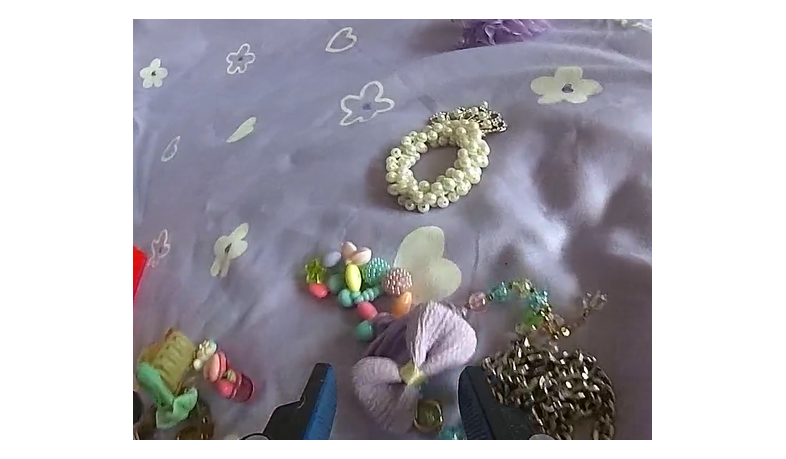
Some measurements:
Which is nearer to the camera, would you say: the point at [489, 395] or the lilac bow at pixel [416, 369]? The point at [489, 395]
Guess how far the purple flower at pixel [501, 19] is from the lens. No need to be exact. 243 millimeters
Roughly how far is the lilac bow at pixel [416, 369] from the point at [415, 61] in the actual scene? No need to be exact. 247 millimeters
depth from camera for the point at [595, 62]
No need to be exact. 204 millimeters
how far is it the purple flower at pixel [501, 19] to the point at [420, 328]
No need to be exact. 241 millimeters
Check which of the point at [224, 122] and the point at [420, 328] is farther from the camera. The point at [224, 122]
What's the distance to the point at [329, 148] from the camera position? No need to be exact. 254 millimeters
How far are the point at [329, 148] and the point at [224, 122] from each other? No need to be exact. 193 millimeters
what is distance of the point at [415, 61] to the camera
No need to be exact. 282 millimeters
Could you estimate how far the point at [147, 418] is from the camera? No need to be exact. 186 millimeters
